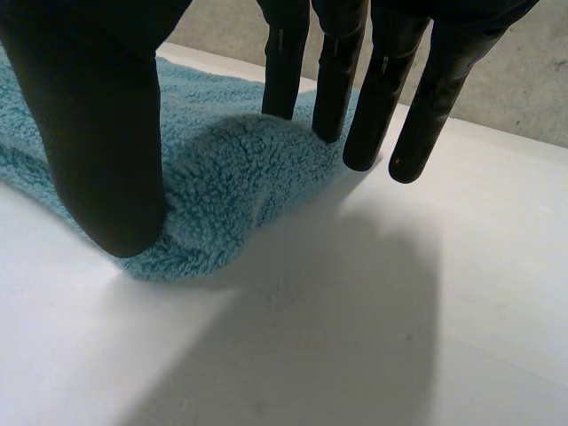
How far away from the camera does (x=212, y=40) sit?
712mm

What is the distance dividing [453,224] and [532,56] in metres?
0.383

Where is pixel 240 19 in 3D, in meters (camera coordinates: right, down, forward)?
(-0.077, -0.367, 0.671)

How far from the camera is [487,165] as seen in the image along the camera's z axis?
39.7 cm

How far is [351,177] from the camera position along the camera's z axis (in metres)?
0.328

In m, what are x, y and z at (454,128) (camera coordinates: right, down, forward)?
(0.250, -0.118, 0.499)

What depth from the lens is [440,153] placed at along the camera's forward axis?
1.343 feet

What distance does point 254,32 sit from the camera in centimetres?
67.0

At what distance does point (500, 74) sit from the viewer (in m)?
0.529

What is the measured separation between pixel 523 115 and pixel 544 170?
16.9 centimetres

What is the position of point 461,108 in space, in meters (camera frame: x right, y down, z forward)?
(0.296, -0.166, 0.568)

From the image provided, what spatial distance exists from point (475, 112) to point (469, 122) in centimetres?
2.8

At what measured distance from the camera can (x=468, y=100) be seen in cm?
56.0

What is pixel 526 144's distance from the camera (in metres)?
0.499

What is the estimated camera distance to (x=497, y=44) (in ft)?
1.699
